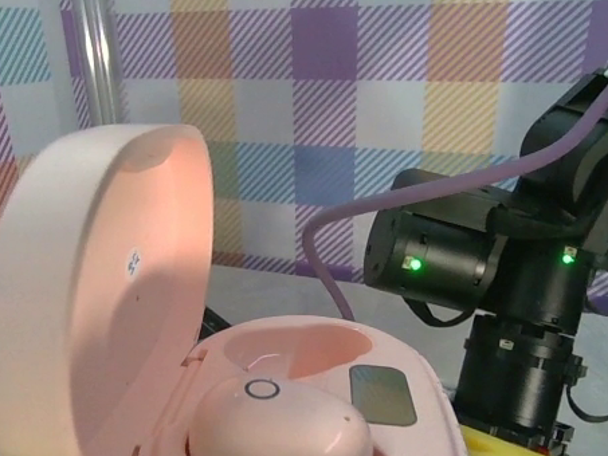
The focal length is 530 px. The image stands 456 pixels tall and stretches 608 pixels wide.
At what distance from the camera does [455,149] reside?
2.243ft

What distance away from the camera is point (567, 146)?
25.7 centimetres

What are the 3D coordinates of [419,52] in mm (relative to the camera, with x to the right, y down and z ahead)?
(143, -216, 662)

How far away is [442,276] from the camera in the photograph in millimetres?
274

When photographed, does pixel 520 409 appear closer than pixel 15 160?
Yes

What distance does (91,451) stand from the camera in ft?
0.189

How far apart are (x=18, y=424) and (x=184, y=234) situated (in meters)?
0.046

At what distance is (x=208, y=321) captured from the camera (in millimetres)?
522

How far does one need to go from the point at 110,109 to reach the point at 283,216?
0.305m

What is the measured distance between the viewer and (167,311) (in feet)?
0.299

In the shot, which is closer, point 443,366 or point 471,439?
point 471,439

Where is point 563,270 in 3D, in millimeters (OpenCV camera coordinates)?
(139, 23, 282)

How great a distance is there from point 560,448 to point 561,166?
6.07 inches

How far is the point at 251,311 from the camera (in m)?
0.627

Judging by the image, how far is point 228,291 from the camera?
0.675 meters

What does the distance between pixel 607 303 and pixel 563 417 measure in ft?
0.984

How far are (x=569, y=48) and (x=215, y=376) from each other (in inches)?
25.93

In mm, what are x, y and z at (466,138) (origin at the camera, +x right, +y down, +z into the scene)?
(206, -113, 675)

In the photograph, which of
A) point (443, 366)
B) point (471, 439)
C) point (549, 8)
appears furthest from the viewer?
point (549, 8)

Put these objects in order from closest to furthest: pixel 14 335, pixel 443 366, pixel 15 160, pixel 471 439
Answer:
pixel 14 335 → pixel 471 439 → pixel 443 366 → pixel 15 160

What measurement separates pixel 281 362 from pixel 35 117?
72.0 cm

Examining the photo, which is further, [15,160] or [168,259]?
[15,160]

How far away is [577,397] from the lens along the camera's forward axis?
46.6cm
